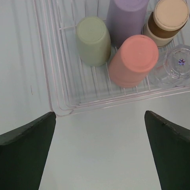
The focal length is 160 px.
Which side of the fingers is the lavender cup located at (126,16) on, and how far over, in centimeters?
Estimate: 4.3 cm right.
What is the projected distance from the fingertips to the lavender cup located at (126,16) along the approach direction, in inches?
The lavender cup located at (126,16): 7.2 in.
